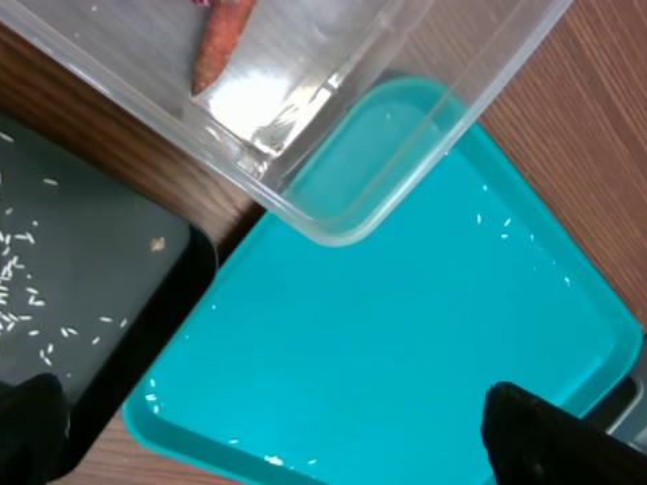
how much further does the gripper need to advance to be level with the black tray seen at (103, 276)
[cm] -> Looks like 15.0 centimetres.
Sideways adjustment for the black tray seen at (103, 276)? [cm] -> Probably 10.1 centimetres left.
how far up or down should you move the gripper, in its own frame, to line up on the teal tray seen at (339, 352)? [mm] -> The TCP, moving up or down in the gripper frame to center on the teal tray seen at (339, 352), needs to go 147 millimetres down.
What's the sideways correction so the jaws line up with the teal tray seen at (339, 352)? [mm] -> For the teal tray seen at (339, 352): 48 millimetres right.
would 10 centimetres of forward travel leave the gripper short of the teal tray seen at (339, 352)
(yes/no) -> yes
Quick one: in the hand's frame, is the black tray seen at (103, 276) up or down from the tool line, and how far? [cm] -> For the arm to point straight at the black tray seen at (103, 276), its up/down shift in gripper coordinates is 5.7 centimetres down.
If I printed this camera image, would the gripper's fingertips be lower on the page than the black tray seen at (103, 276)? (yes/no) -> Yes.
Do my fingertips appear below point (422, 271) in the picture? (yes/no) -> Yes.
